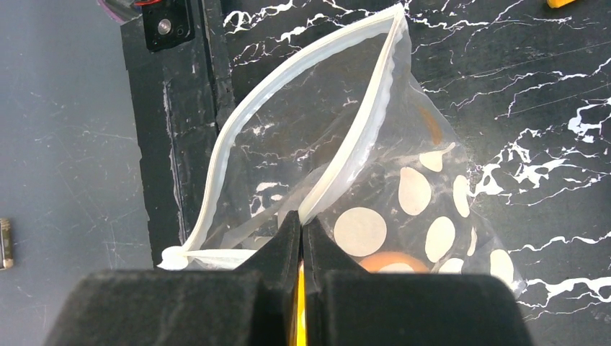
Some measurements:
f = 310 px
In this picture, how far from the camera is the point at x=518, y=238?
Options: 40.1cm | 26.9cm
26.9cm
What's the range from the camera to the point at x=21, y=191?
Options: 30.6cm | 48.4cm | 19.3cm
48.4cm
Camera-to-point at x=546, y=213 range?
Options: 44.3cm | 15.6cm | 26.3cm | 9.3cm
26.3cm
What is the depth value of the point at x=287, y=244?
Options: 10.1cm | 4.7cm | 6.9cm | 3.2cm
10.1cm
